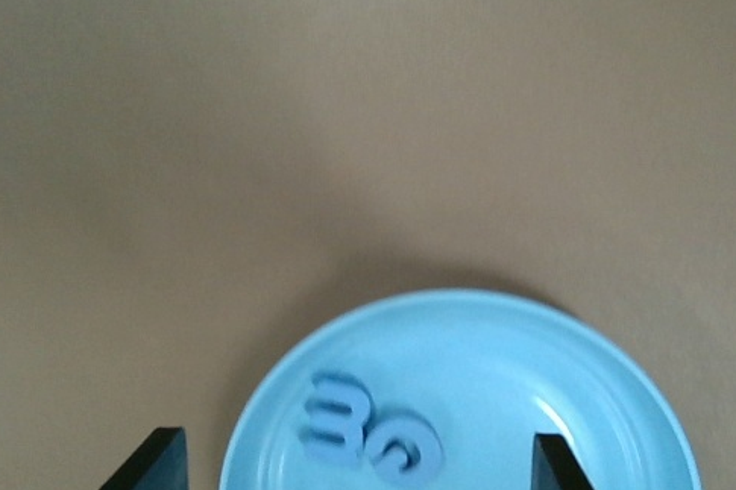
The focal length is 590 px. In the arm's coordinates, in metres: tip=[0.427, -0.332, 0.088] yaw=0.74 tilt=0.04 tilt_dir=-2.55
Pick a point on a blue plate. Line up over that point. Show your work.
Blue plate: at (636, 399)
Where the gripper would land: (382, 367)
Error right in the image: about 0.102 m
Error up in the image: about -0.010 m
Image right, in the arm's axes = (cos(yaw), sin(yaw)) = (cos(0.74), sin(0.74)) = (0.738, 0.674)
Image up, in the arm's axes = (-sin(yaw), cos(yaw)) = (-0.674, 0.738)
Move = error right * image right + error up * image up = 0.102 * (0.738, 0.674) + (-0.010) * (-0.674, 0.738) = (0.082, 0.061) m
Goal = tip + move = (0.427, -0.332) + (0.082, 0.061) = (0.509, -0.271) m
Distance to move = sqrt(0.082^2 + 0.061^2) = 0.102 m
Already lined up (within 0.02 m)? 0.102 >= 0.02, so no
